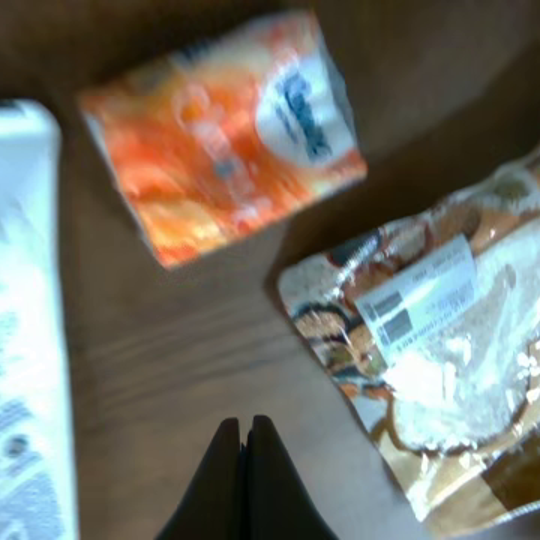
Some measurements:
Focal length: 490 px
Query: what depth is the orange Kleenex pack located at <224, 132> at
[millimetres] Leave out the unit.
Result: 140
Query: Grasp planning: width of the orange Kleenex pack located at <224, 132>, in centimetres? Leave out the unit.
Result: 7.3
